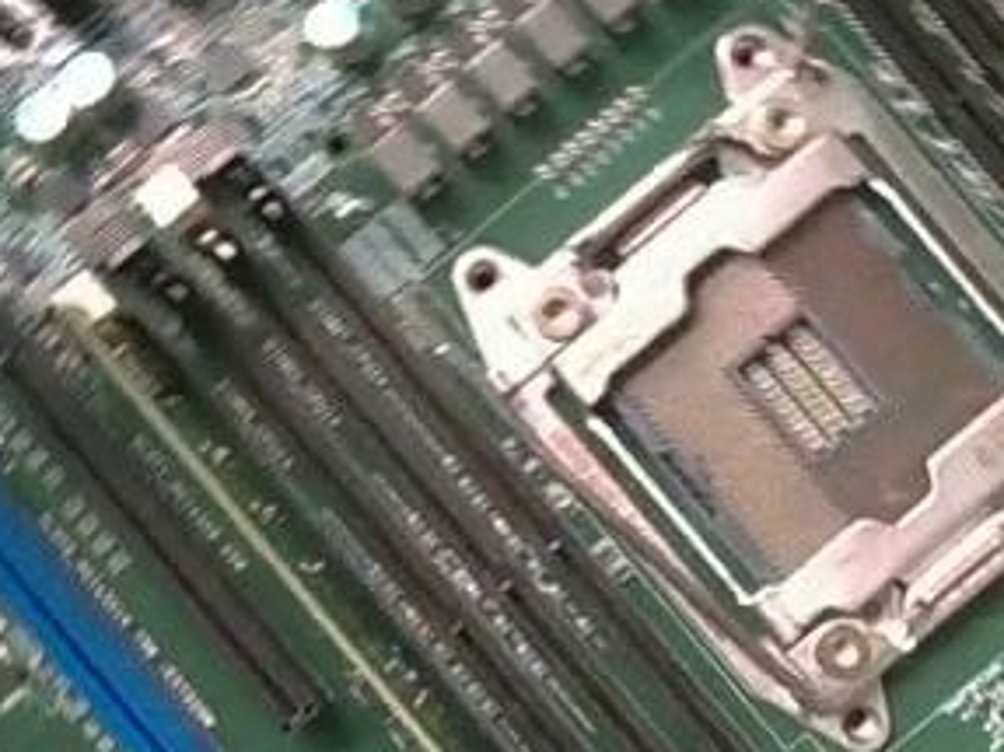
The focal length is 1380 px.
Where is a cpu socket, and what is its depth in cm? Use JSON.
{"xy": [795, 372], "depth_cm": 22.2}
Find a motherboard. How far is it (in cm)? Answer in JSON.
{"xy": [320, 452], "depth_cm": 22.2}
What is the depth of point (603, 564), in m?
0.22
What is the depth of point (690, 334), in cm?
22.1
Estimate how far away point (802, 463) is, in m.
0.22
